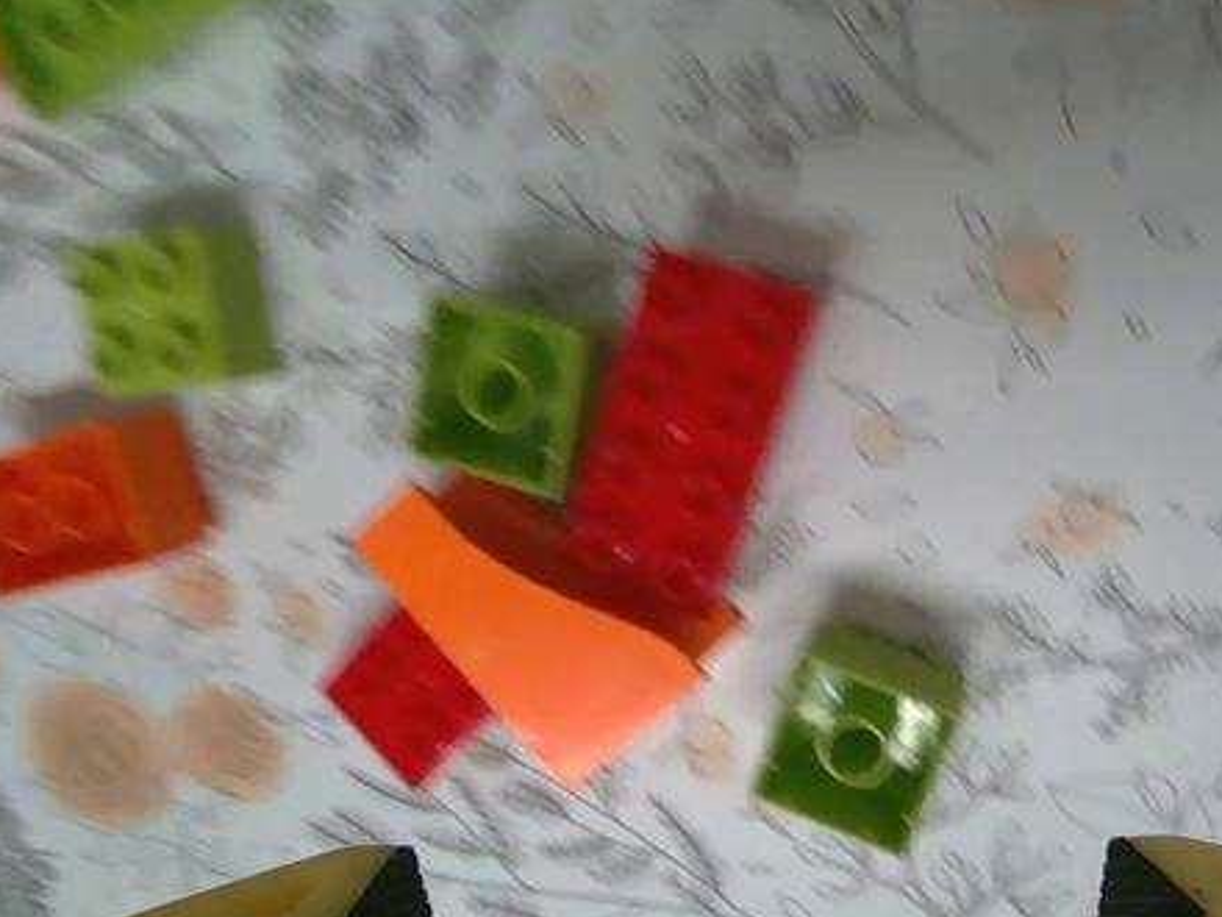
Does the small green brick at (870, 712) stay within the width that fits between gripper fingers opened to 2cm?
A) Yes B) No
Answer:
B)
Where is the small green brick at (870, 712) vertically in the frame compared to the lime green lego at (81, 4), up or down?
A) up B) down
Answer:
B)
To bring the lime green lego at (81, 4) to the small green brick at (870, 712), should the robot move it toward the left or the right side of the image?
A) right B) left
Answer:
A)
